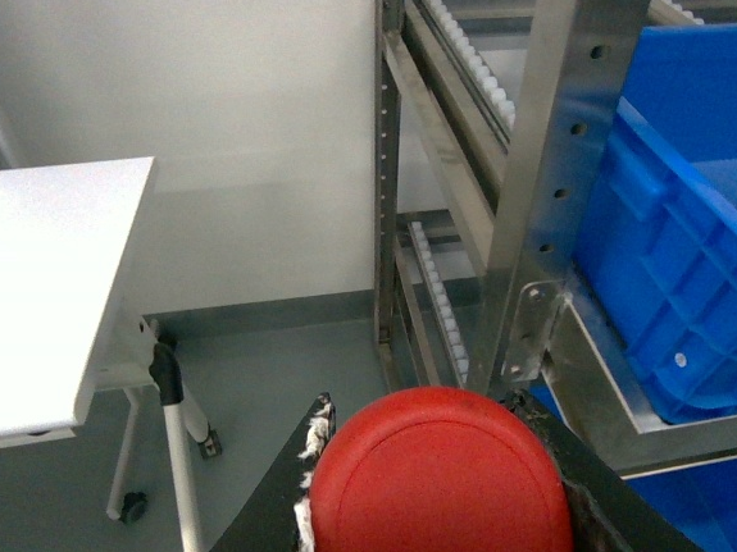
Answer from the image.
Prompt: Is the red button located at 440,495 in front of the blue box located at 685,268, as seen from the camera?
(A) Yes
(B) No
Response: A

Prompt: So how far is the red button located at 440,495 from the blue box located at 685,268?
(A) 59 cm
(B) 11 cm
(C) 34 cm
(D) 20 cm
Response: C

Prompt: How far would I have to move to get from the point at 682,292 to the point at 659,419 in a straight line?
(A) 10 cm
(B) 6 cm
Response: A

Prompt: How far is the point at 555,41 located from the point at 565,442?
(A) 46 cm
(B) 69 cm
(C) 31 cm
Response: C

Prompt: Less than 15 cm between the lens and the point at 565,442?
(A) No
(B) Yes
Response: B

